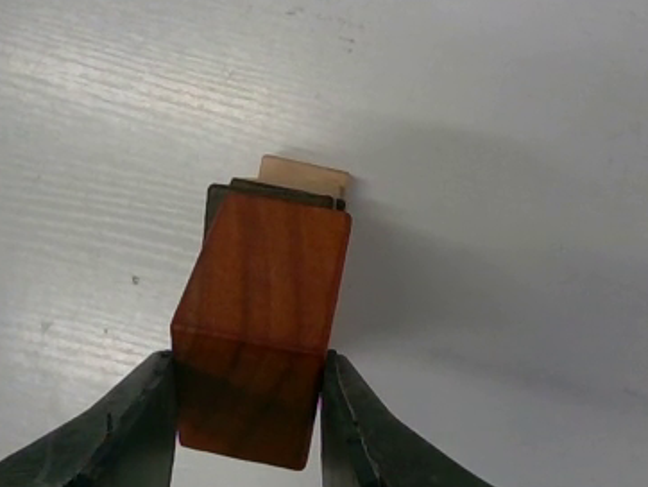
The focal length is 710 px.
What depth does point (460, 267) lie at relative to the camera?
248mm

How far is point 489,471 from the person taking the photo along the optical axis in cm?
25.1

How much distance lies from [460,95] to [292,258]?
0.124 metres

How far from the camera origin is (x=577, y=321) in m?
0.247

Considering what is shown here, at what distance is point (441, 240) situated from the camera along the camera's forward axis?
0.812ft

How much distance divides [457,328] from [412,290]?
2.0 cm

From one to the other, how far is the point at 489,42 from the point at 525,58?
1.3 centimetres

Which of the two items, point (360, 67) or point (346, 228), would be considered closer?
point (346, 228)

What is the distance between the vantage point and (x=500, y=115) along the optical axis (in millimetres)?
244

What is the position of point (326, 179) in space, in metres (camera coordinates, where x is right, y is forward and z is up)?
(0.001, 0.235, 0.021)

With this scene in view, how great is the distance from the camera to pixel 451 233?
0.247 meters

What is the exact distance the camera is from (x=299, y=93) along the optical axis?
0.811ft

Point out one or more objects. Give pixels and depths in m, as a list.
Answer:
- reddish-brown block [264,280]: 0.141 m

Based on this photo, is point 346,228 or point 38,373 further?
point 38,373

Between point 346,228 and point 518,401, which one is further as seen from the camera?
point 518,401

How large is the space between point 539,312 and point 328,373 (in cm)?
13.7

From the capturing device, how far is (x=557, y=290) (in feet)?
0.808

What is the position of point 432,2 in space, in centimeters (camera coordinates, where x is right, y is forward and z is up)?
(3.6, 24.3, 8.0)
